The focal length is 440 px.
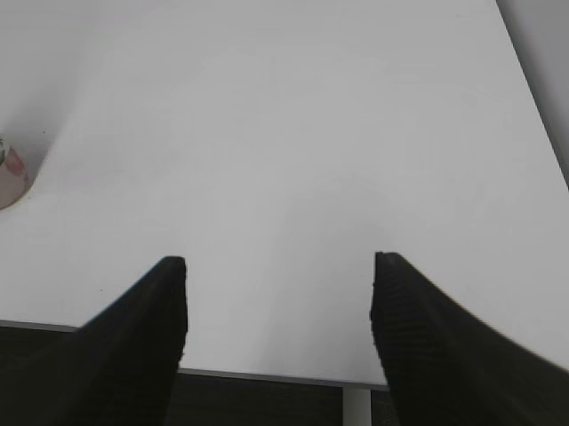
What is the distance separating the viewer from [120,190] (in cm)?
42.2

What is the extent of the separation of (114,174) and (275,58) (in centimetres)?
24.5

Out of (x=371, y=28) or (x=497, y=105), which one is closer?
(x=497, y=105)

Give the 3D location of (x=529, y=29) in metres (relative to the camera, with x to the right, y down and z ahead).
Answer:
(0.327, -0.226, 0.593)

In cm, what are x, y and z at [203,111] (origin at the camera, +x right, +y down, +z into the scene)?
(-9.3, -9.6, 48.7)

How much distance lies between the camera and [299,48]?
55.8 cm

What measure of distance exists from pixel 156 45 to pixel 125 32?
0.168 ft

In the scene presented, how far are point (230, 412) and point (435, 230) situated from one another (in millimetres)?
829

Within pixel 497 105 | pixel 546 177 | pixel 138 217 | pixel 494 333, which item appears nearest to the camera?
pixel 494 333

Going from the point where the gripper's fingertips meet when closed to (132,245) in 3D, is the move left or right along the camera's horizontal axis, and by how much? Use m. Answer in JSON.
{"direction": "left", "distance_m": 0.135}

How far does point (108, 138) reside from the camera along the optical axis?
46.0 centimetres

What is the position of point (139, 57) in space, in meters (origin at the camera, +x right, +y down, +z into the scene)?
(-0.181, -0.172, 0.540)

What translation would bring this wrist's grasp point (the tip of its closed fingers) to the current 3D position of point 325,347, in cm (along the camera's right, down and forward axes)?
(3.2, 9.1, 21.8)

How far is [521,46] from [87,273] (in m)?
0.600

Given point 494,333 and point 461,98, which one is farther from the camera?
point 461,98

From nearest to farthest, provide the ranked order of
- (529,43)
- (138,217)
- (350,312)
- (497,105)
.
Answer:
(350,312) < (138,217) < (497,105) < (529,43)

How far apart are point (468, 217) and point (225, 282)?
23.3 centimetres

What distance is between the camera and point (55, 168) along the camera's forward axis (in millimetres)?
436

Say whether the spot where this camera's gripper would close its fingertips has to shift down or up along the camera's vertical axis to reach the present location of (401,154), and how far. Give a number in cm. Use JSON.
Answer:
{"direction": "up", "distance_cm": 7.0}

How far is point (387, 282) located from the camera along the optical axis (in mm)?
105

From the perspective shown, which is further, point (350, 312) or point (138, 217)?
point (138, 217)

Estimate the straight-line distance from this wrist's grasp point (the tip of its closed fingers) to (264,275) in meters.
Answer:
0.256

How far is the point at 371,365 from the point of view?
1.092ft

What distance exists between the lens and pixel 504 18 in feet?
2.077

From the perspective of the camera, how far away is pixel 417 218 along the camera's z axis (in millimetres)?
411

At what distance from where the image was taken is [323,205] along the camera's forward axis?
0.417 meters

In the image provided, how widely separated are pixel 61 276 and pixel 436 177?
35.6 centimetres
